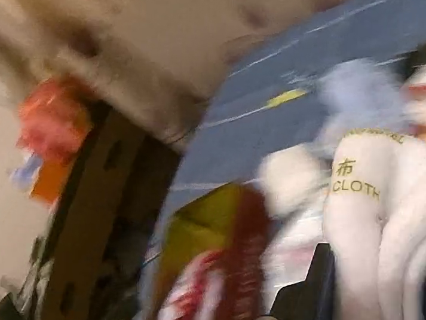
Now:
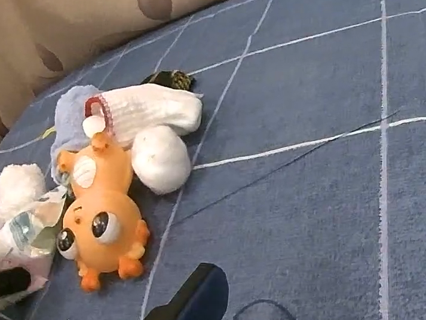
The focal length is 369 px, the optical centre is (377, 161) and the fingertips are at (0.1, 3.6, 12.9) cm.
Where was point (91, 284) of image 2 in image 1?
out of view
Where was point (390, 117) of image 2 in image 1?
out of view
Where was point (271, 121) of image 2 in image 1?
out of view
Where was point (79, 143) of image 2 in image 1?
[390, 123]
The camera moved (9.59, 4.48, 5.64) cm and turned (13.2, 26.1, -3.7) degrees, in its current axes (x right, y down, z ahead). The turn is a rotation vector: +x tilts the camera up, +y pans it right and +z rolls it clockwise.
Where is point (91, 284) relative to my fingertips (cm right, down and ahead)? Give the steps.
Same point in image 1: out of view, so can't triangulate
Depth ≈ 14.8 cm
Right of the camera ≈ -15.7 cm
Down from the camera ≈ 6.7 cm
From the fingertips = (right, down, depth) − fingertips = (-15.7, 6.7, 14.8) − (0.1, 3.6, 12.9) = (-15.8, 3.1, 1.9) cm
Between the fingers? no
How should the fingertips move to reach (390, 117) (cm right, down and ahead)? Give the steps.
Same point in image 1: out of view, so can't triangulate
Depth ≈ 19.3 cm
Right of the camera = (x − centre x) × depth / focal length = (390 − 377) × 19.3 / 369 = 0.7 cm
Down from the camera = (y − centre y) × depth / focal length = (117 − 161) × 19.3 / 369 = -2.3 cm
From the fingertips = (right, down, depth) − fingertips = (0.7, -2.3, 19.3) − (0.1, 3.6, 12.9) = (0.6, -5.9, 6.4) cm
Between the fingers? no
